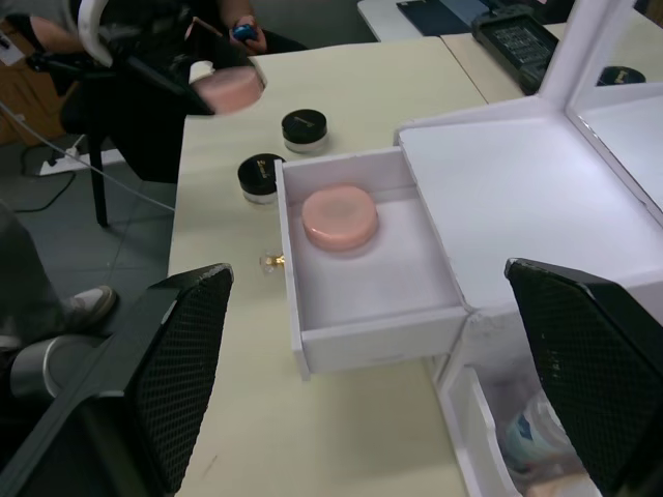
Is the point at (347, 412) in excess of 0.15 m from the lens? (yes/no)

yes

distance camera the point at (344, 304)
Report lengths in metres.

Roughly 0.263 m from the viewpoint.

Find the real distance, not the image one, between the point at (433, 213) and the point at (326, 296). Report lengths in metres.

Around 0.086 m, point to point.

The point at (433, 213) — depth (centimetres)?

It's about 24.9 cm away.

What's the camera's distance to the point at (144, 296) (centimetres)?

7.1 cm from the camera.

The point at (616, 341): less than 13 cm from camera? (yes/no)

yes

